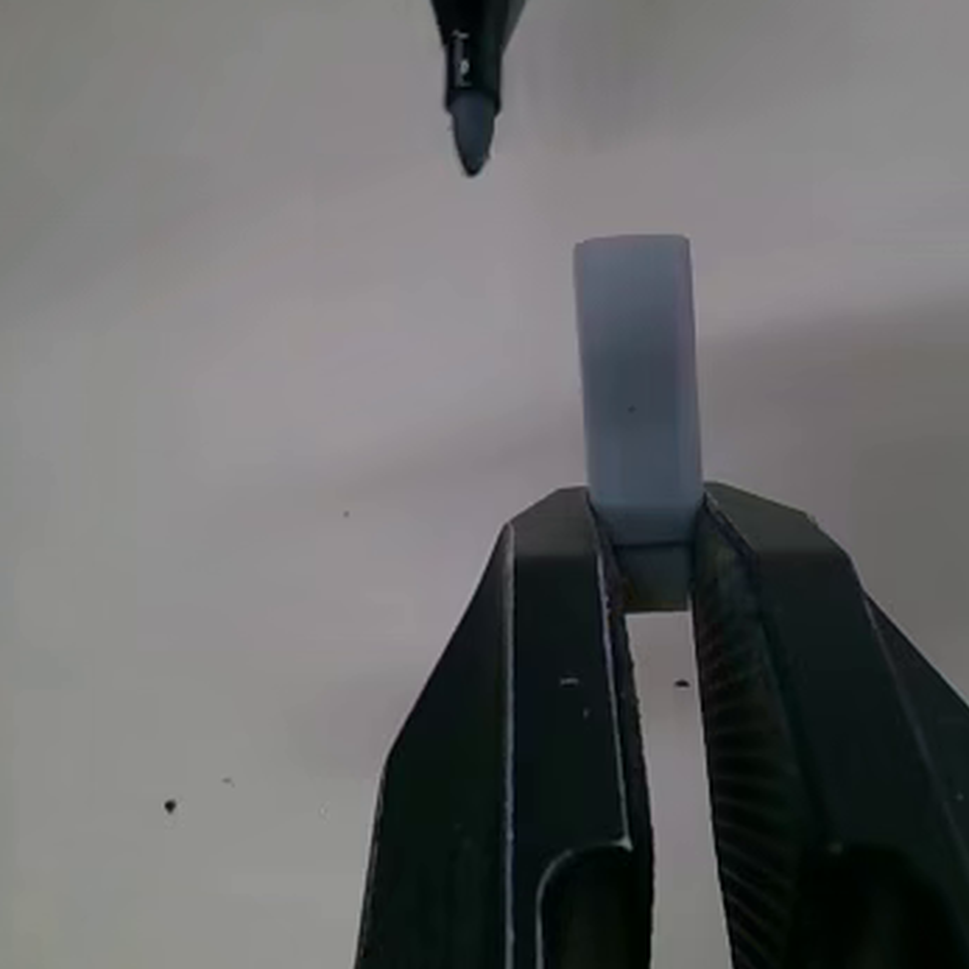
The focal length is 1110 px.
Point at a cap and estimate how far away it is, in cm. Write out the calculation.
Pixel: (638, 409)
Edges: (630, 235), (650, 547)
Apparent size = √((650 − 630)² + (547 − 235)²) = 313 px
Actual size ≈ 2.7 cm
Distance = focal length × actual size ÷ apparent size = 1110 × 2.7 ÷ 313 = 9.6 cm
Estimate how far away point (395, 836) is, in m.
0.062
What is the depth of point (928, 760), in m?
0.063
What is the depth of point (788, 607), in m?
0.072
